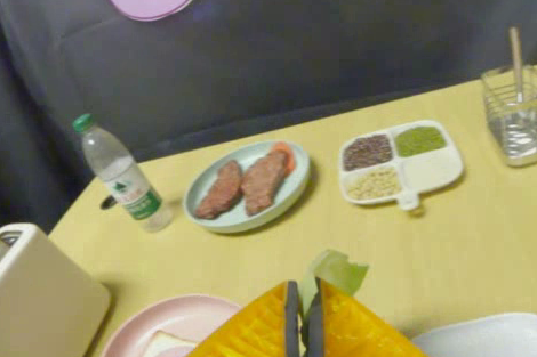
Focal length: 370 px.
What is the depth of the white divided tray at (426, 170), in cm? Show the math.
Real size ~ 16.9 cm
Opposite edges: (339, 182), (459, 154)
Apparent size = sqrt((459 - 339)**2 + (182 - 154)**2) = 123 px
Depth = focal length * real size / apparent size = 370 * 16.9 / 123 = 50.8 cm
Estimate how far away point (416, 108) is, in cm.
66.9
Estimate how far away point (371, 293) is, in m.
0.340
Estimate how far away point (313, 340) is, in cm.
9.7
